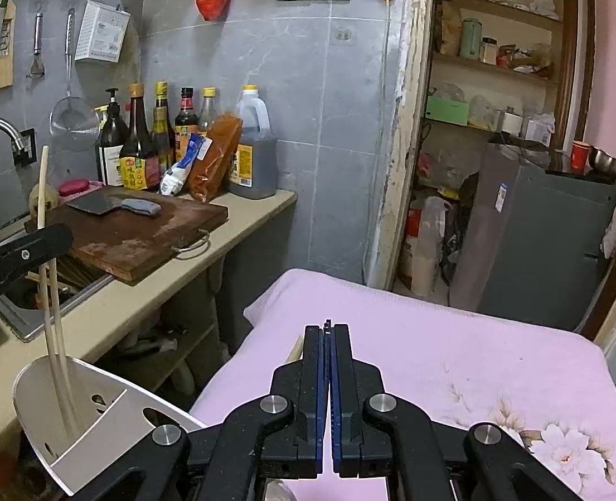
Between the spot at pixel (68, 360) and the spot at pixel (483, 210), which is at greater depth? spot at pixel (483, 210)
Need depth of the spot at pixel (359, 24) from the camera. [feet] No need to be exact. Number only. 2
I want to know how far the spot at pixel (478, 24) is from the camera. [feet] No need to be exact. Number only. 5
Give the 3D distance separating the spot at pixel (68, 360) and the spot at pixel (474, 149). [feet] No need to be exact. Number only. 7
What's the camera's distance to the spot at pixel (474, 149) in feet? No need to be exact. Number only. 6
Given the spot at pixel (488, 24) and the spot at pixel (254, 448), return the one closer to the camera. spot at pixel (254, 448)
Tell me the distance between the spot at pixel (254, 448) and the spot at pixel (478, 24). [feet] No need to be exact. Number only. 7
